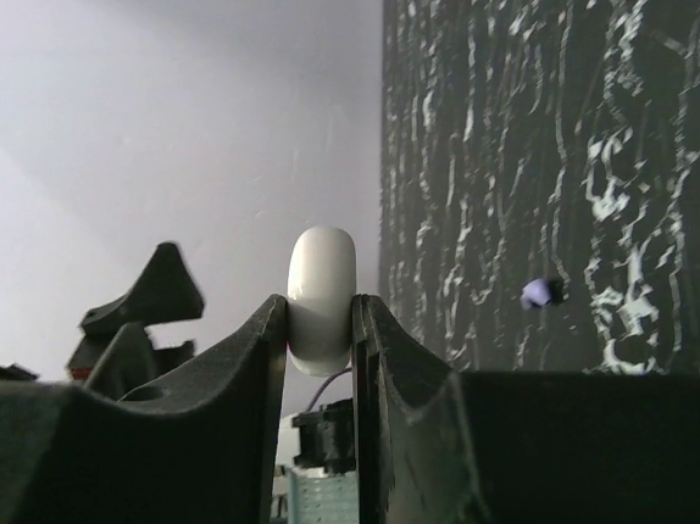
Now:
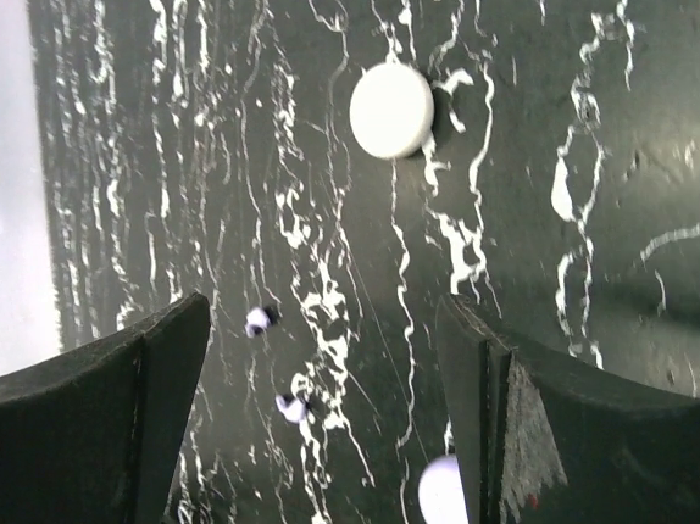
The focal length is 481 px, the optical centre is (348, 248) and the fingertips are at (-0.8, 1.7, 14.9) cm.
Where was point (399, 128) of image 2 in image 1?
out of view
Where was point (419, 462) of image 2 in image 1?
out of view
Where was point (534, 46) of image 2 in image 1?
out of view
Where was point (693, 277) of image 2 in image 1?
out of view
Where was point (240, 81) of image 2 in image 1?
out of view
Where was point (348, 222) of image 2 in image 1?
[691, 205]
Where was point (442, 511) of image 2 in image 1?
out of view
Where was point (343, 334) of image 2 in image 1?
[642, 361]
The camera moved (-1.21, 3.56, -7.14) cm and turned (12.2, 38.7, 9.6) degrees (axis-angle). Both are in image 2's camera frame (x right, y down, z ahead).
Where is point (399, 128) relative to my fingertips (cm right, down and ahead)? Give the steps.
Match in image 1: out of view, so can't triangulate
Depth: about 24.6 cm
Right of the camera = (x - centre x) * depth / focal length = (399 - 348) * 24.6 / 481 = 2.6 cm
Down from the camera = (y - centre y) * depth / focal length = (128 - 248) * 24.6 / 481 = -6.1 cm
Offset = (right, down, depth) - fingertips = (2.6, -6.1, 24.6) - (-0.8, 1.7, 14.9) = (3.4, -7.8, 9.7) cm
Would closing now pinch that exact spot? no
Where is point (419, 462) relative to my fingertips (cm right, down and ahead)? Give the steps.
Match in image 1: out of view, so can't triangulate
Depth: about 27.9 cm
Right of the camera: about 4.1 cm
Down from the camera: about 12.6 cm
Offset = (right, down, depth) - fingertips = (4.1, 12.6, 27.9) - (-0.8, 1.7, 14.9) = (4.9, 10.9, 13.0) cm
Would closing now pinch that exact spot? no
